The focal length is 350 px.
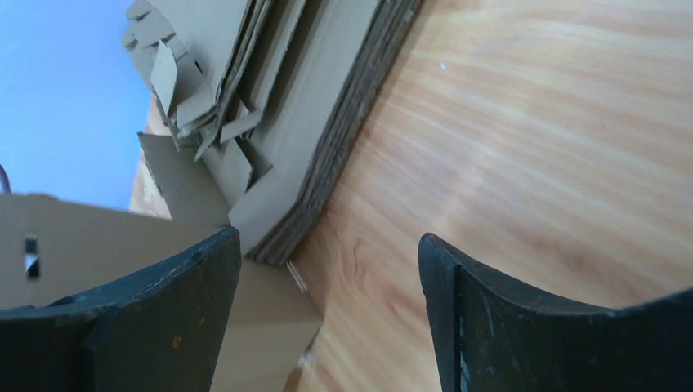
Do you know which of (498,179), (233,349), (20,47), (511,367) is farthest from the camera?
(20,47)

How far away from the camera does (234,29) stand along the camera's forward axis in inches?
11.01

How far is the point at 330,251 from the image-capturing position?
26.8cm

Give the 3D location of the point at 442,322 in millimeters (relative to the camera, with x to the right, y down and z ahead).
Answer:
(32, 41, 111)

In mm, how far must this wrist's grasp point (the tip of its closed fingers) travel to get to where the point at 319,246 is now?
130

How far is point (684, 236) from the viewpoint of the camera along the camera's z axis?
0.13 m

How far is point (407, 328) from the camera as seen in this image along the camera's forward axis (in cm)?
21.7

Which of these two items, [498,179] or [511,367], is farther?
[498,179]

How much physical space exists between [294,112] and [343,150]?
5.4cm

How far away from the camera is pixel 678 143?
135 millimetres

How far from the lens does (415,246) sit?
8.50 inches

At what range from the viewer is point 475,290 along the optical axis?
0.08 metres

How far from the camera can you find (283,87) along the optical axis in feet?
0.91

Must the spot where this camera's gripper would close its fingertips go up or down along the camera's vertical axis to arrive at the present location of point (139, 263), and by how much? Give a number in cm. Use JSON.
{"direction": "down", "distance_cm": 2.1}

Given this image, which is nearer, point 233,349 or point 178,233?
point 233,349

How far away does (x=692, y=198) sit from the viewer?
0.432 feet

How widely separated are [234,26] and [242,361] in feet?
0.83

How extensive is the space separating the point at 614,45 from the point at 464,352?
14.8 centimetres

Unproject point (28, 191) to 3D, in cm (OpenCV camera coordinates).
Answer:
(-55.0, -0.4, 60.6)

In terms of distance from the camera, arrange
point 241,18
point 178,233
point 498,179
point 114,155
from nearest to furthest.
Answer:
1. point 498,179
2. point 178,233
3. point 241,18
4. point 114,155

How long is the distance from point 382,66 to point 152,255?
0.18 metres

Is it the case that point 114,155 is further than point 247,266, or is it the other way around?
point 114,155

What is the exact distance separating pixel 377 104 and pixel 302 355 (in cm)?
20.7

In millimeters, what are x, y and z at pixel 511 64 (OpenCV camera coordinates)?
(87, -67, 179)

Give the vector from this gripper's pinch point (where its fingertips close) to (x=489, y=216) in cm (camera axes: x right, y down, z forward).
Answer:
(8.4, -0.6, 3.6)

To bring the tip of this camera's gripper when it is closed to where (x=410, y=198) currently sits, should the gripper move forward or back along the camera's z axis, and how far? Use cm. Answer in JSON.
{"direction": "forward", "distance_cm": 7.0}

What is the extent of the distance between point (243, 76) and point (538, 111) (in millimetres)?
236
